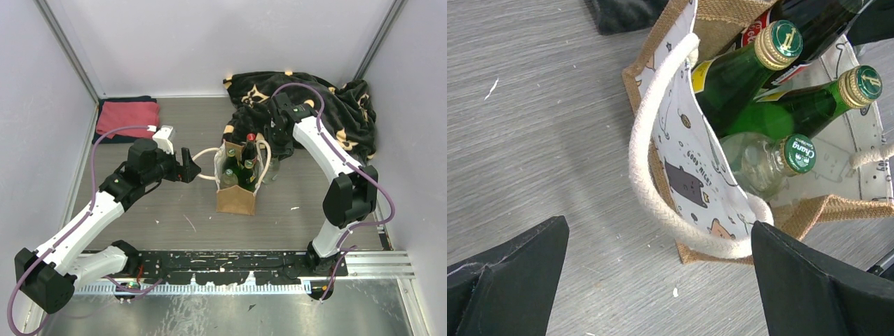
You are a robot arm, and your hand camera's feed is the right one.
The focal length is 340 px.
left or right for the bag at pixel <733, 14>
right

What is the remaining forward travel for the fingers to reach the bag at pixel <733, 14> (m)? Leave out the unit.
0.19

